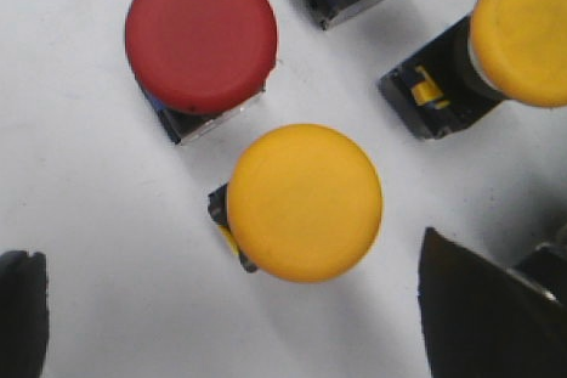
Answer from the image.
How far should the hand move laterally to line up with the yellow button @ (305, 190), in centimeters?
1.9 cm to the right
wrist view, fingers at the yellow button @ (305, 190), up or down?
Up
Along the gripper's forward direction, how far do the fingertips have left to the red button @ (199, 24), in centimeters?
5.5 cm
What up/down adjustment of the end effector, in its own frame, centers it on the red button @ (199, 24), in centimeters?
4.9 cm up
